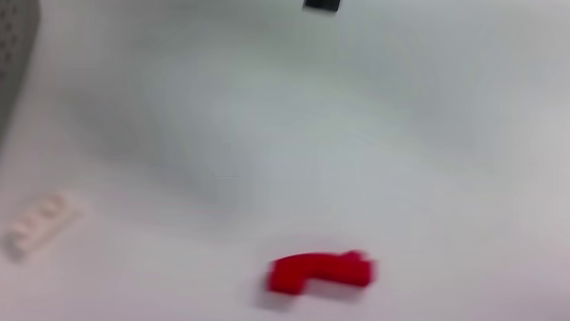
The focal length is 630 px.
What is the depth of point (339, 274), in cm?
28.8
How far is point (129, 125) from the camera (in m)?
0.331
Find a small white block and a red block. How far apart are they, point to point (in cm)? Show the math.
Small white block: at (36, 225), depth ≈ 29.2 cm
Red block: at (321, 274), depth ≈ 28.9 cm
Offset in the image plane ≈ 13.2 cm
Depth offset = 29.2 - 28.9 = 0.3 cm
Distance = √(offset in the image plane² + depth offset²) = √(13.2² + 0.3²) = 13.2 cm
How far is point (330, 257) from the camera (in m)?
0.290
